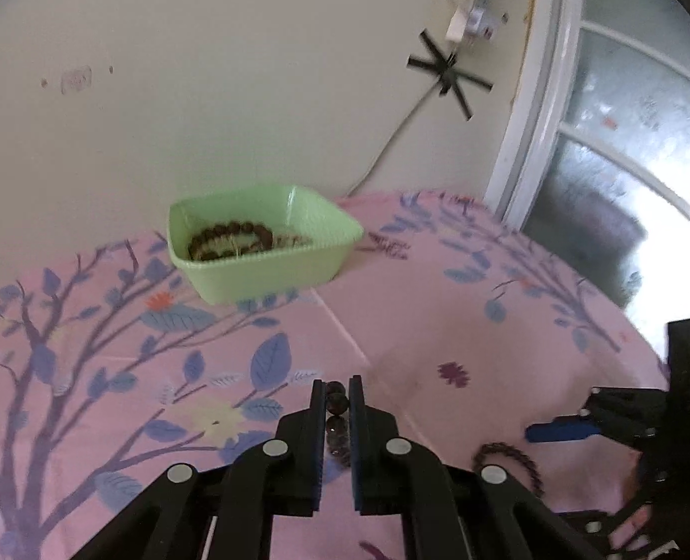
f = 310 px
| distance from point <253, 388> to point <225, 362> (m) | 0.032 |
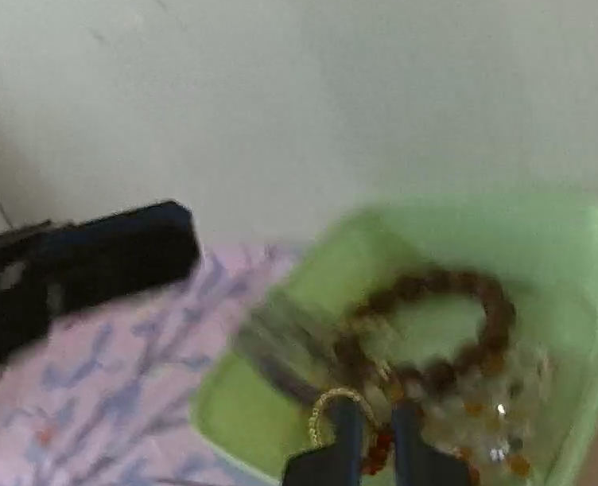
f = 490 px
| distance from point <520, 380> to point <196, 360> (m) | 0.235 |
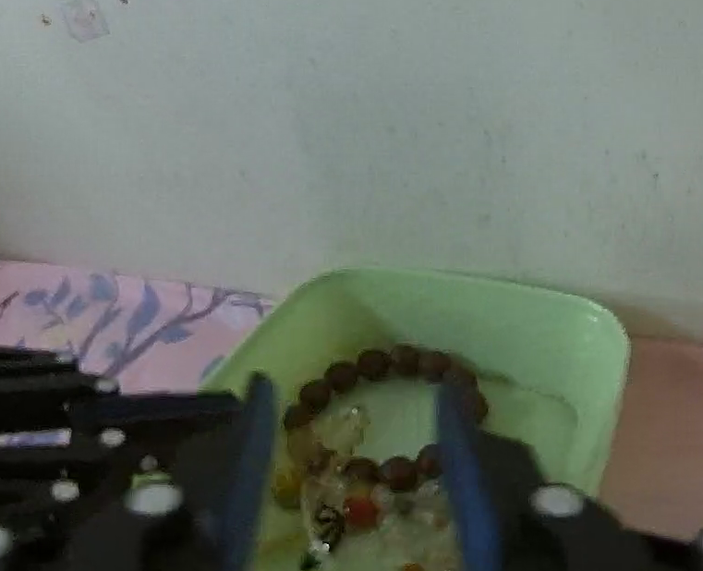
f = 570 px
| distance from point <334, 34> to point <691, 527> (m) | 0.252 |
